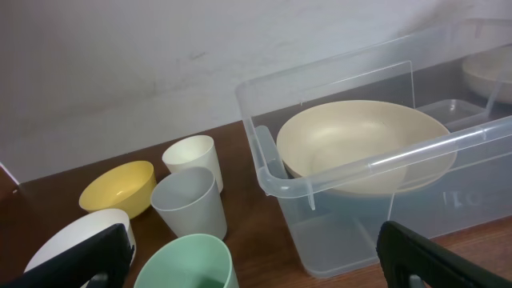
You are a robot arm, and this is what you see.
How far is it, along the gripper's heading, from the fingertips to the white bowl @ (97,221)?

20.2 cm.

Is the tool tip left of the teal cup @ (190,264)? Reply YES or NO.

NO.

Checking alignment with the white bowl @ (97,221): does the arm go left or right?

Left.

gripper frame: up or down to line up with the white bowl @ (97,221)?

Down.

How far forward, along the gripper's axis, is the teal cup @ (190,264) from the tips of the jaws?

9.1 cm.

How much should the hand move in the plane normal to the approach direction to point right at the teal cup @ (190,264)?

Left by 5.9 cm and down by 12.7 cm.

